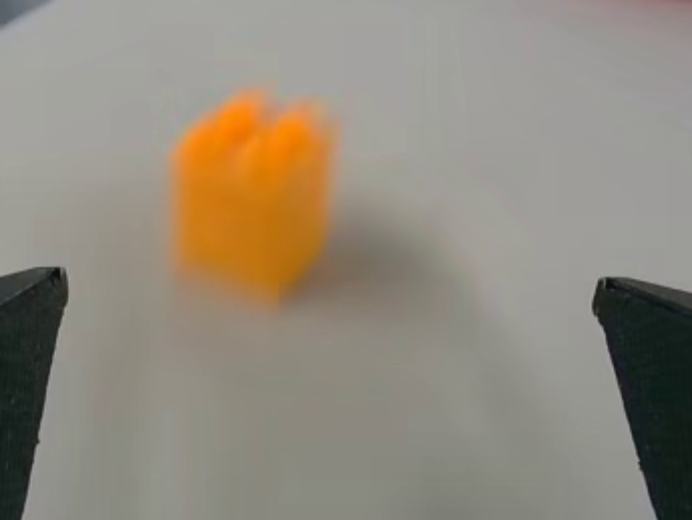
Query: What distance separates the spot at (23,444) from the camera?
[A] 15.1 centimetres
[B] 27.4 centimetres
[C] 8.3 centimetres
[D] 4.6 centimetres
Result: [C]
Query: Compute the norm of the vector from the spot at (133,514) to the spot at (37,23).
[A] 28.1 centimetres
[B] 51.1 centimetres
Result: [A]
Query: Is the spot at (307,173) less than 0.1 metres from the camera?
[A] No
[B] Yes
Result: [A]
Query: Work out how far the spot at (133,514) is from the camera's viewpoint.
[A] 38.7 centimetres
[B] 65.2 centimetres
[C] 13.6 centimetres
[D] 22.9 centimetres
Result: [C]
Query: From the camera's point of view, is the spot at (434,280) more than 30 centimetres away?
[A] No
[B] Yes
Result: [A]
